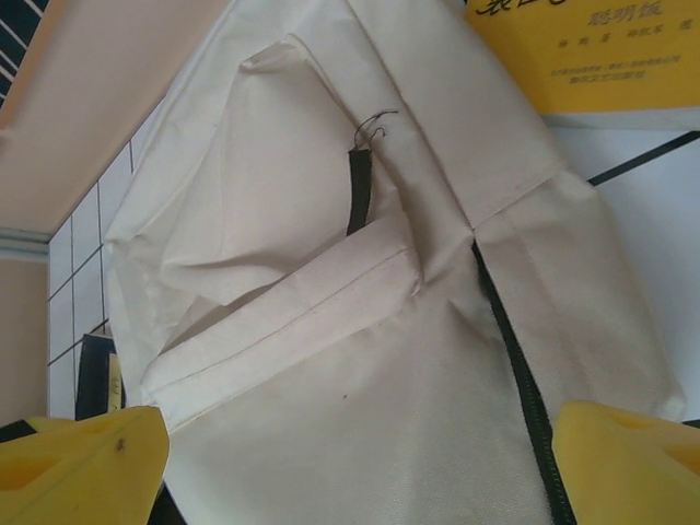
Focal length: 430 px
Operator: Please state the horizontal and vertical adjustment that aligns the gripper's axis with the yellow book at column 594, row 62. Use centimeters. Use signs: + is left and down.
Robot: [-9.7, -6.9]
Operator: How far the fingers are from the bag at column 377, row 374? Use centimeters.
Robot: 11.1
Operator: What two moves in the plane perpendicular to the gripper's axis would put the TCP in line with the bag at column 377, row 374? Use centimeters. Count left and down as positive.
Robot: [-1.1, 6.3]
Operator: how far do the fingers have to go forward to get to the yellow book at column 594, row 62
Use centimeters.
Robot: 12.5
